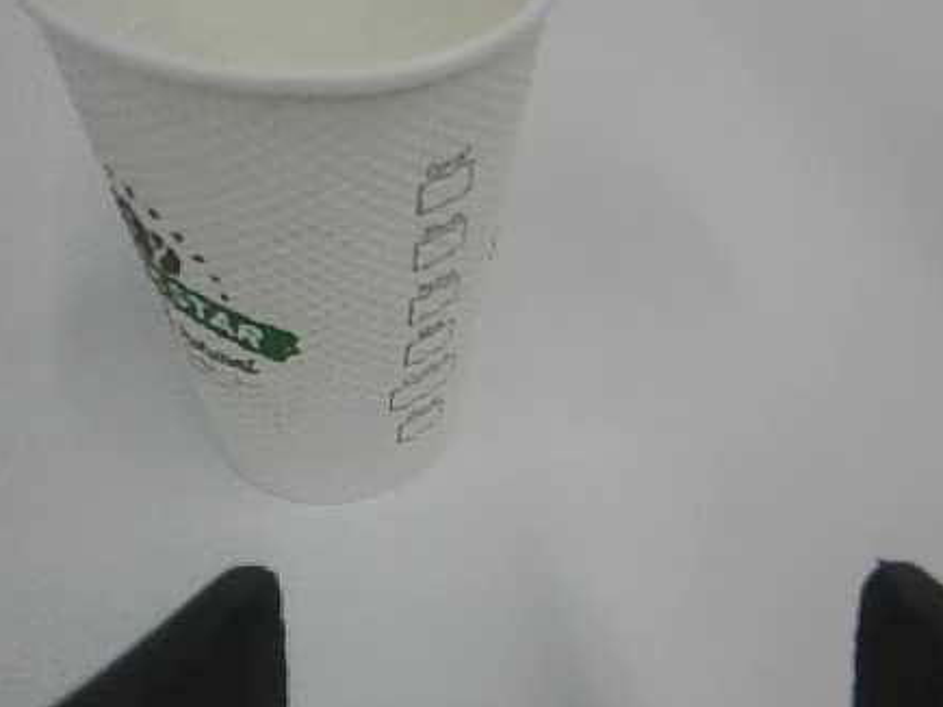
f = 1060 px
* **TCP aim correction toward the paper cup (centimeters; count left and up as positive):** 3.3, 4.0
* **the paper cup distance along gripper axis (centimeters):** 6.4
